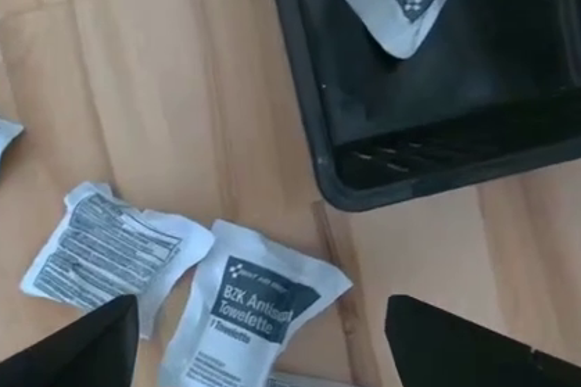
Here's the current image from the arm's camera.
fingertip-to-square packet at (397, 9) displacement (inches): right by 2, up by 3 and forward by 2
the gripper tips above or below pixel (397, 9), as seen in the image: below
